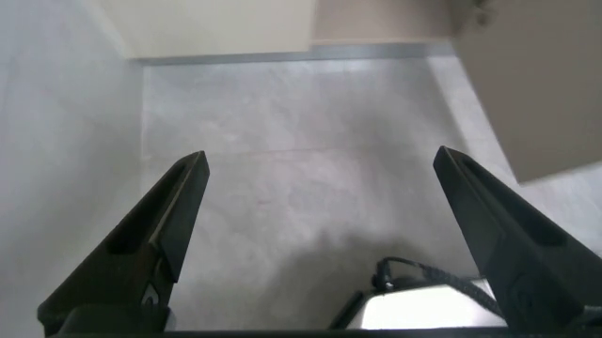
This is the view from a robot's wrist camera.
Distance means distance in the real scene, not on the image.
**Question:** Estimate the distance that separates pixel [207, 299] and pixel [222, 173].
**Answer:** 11.7 inches

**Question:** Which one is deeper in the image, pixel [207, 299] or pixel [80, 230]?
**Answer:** Pixel [207, 299]

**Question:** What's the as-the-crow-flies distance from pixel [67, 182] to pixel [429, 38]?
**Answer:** 33.0 inches

